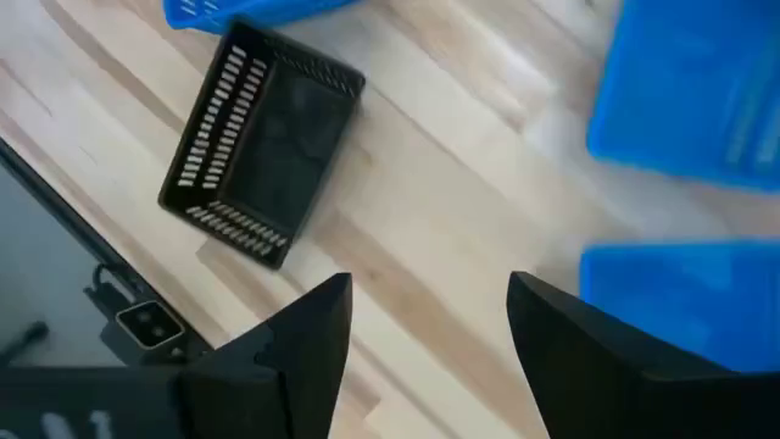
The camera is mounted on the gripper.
[request] Which way along the image's horizontal axis does the blue basket located at column 686, row 121 need to go to meet the black basket located at column 280, row 92? Reply with left or right.
[reply] left
[request] Quick question: up or down in the image to get the gripper away from the blue basket located at column 686, row 121?
[reply] down
